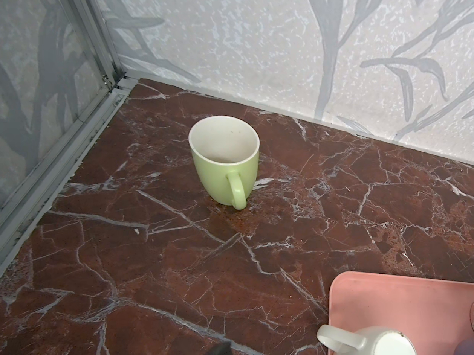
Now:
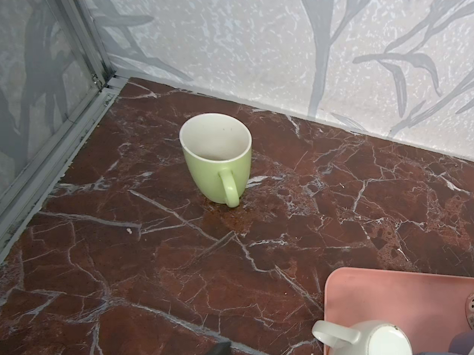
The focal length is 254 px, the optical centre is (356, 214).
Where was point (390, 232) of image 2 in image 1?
[395, 237]
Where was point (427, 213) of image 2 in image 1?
[432, 218]
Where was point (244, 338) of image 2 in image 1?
[249, 340]
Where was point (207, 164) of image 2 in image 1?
[215, 166]
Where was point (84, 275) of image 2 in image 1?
[92, 275]
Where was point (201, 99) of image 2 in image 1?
[209, 101]
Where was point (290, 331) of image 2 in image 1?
[295, 334]
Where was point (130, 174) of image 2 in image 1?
[138, 174]
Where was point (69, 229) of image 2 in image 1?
[78, 229]
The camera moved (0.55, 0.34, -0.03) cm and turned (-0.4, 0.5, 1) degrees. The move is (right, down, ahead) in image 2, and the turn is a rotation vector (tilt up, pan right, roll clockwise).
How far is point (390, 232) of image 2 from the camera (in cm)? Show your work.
Same point in image 1: (395, 237)
Lens distortion: small
With the camera's turn undone = (395, 237) rotated by (0.4, -0.5, -1) degrees = (393, 235)
Shift in x = 393 - 390 = 3 px, too small to triangulate
Depth ≈ 47.6 cm
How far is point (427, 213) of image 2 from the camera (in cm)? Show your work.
Same point in image 1: (432, 218)
Lens distortion: small
With the camera's turn undone = (432, 218) rotated by (0.4, -0.5, -1) degrees = (430, 215)
Shift in x = 430 - 427 = 3 px, too small to triangulate
Depth ≈ 53.6 cm
